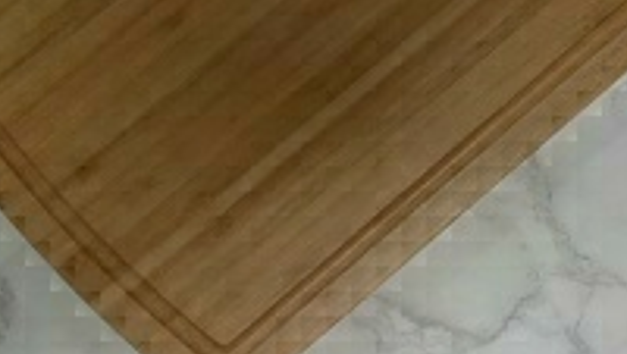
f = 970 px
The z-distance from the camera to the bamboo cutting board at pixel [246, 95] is 44 cm.
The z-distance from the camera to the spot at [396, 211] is 44 cm.
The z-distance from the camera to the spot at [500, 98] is 44 cm.
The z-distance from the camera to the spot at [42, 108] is 45 cm.
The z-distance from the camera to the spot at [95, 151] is 45 cm.
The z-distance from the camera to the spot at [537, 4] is 44 cm.
